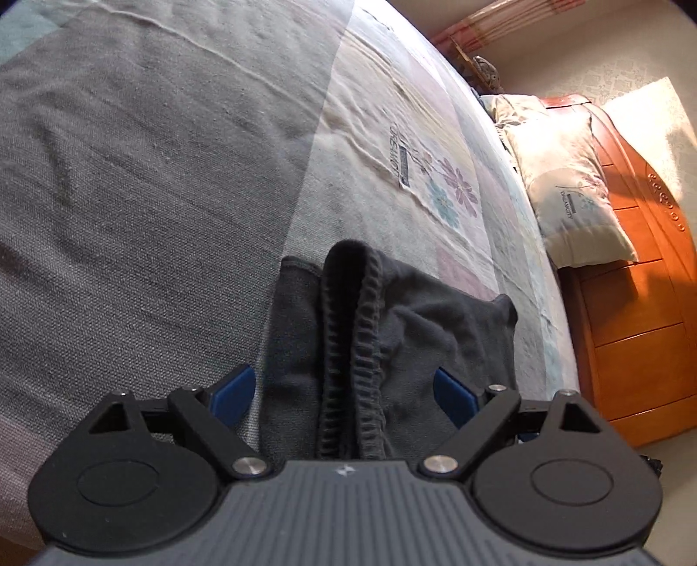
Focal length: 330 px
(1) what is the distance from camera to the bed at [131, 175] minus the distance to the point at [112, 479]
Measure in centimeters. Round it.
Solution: 8 cm
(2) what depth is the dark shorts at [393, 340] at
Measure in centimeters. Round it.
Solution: 19 cm
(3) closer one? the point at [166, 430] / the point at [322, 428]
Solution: the point at [166, 430]
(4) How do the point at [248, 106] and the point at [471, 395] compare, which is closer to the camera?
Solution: the point at [471, 395]
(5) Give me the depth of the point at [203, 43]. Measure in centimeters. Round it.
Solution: 18 cm
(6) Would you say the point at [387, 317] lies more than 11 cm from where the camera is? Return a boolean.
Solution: true
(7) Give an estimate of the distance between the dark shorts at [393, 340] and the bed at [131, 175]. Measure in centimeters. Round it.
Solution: 17 cm
